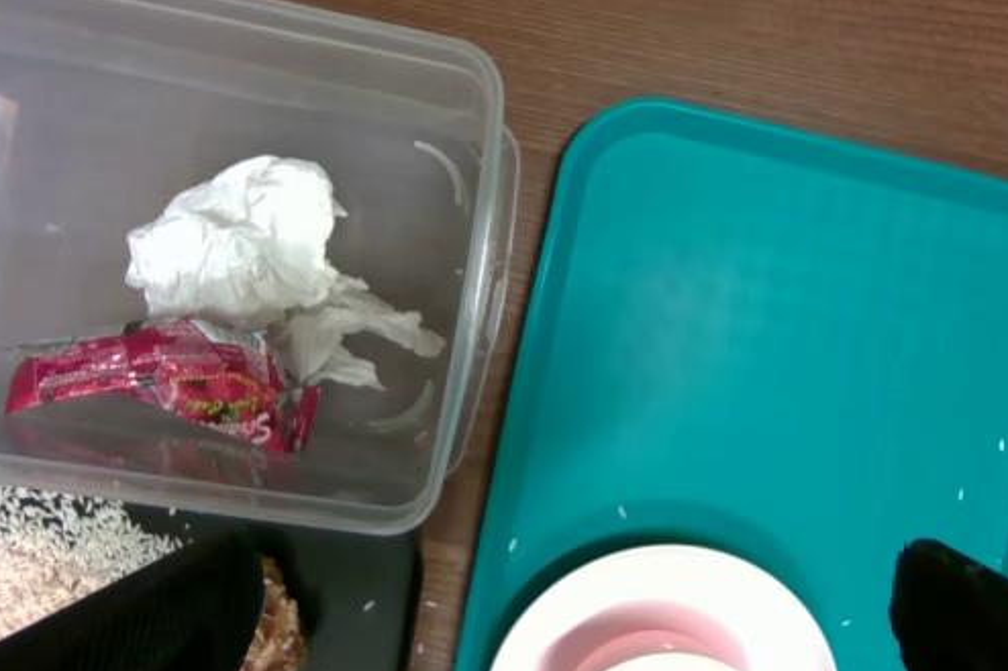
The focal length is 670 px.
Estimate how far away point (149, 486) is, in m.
0.245
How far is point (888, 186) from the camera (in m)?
0.357
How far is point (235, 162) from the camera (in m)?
0.331
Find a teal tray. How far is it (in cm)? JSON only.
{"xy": [819, 308], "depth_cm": 35.7}
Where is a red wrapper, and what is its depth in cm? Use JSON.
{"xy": [198, 370], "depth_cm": 28.8}
